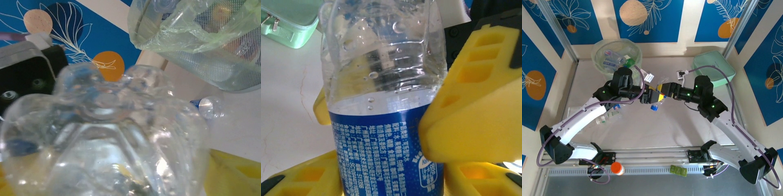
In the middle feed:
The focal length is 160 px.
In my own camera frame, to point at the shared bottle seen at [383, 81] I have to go up.
